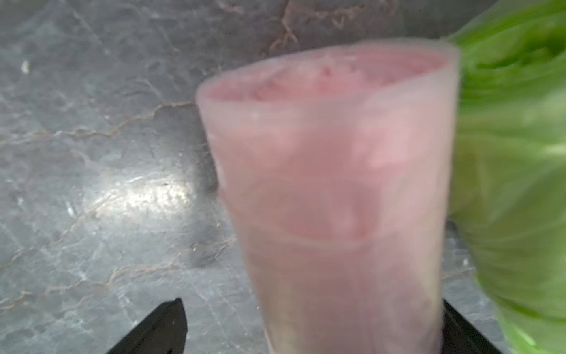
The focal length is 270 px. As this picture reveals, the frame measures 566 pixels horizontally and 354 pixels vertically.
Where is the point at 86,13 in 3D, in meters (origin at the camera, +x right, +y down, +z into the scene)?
(-0.054, -0.042, 0.077)

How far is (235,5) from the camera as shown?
76 mm

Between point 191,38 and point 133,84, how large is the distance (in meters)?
0.023

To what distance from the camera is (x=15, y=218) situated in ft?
0.345

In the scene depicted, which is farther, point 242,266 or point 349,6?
point 242,266

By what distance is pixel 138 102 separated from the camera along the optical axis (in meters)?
0.088

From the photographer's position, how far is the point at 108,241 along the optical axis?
0.363 feet

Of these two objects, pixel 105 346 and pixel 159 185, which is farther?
pixel 105 346

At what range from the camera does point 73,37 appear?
8.0cm

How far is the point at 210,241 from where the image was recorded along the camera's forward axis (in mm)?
112

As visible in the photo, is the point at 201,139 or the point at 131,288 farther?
the point at 131,288

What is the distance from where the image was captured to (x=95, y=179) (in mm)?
99

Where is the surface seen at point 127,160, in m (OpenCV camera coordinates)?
(-0.053, -0.005, 0.096)

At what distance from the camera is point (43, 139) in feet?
0.303

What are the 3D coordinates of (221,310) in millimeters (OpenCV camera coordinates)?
(-28, 57, 129)

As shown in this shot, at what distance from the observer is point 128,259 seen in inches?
4.52

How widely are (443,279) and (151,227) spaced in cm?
13.0

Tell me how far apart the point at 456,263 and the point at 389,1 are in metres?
0.107

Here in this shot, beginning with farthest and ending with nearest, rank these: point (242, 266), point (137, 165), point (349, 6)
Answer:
point (242, 266), point (137, 165), point (349, 6)

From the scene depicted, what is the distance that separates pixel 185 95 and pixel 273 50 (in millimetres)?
30

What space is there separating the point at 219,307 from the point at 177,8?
11.2 cm

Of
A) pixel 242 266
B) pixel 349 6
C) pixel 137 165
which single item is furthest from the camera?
pixel 242 266
